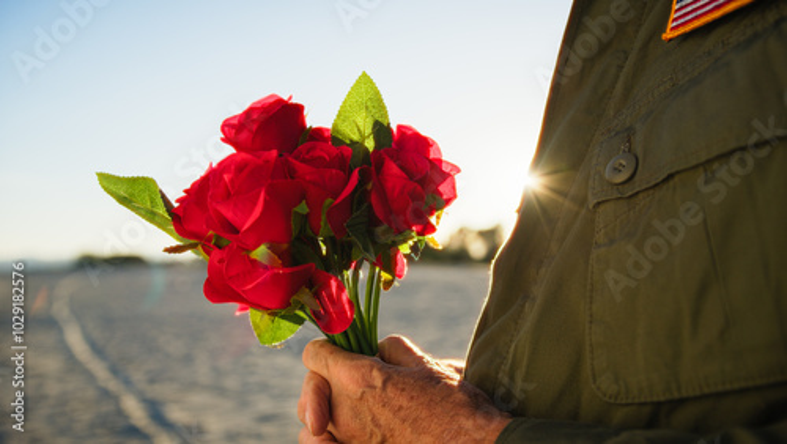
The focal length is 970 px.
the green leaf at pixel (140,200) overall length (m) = 0.070
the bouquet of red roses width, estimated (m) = 0.197
